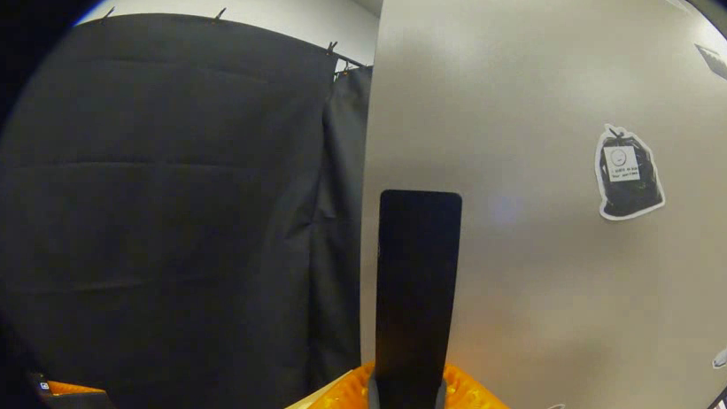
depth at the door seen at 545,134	14 centimetres
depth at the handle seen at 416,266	11 centimetres
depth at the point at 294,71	82 centimetres
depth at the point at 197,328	63 centimetres
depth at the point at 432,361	11 centimetres
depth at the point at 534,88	14 centimetres
